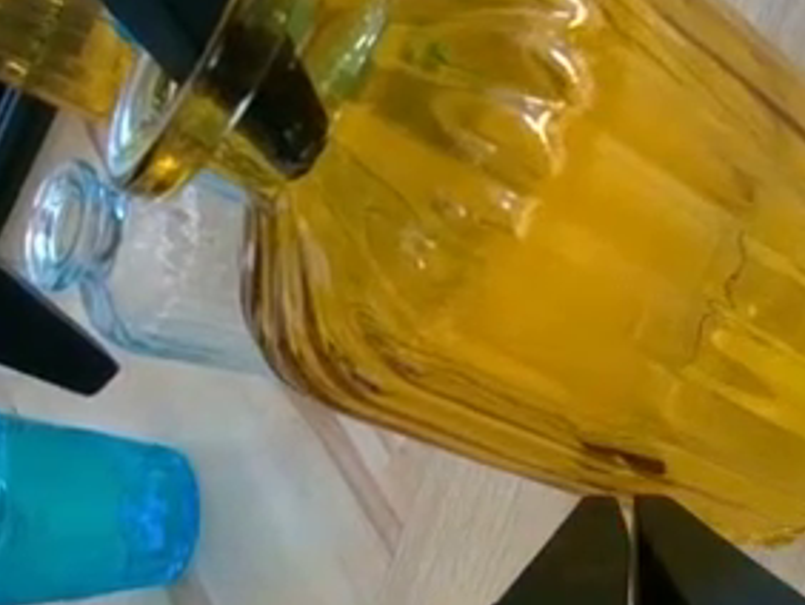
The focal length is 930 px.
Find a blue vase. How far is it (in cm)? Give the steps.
Position in the image: (41, 515)
Edges: (31, 423), (31, 603)
Span in the image = 603 - 423 = 180 px
Real span: about 6.1 cm
Distance = focal length * real span / span in the image = 930 * 6.1 / 180 = 31.5 cm
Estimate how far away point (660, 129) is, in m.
0.09
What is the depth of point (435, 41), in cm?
9.0
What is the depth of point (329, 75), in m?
0.09
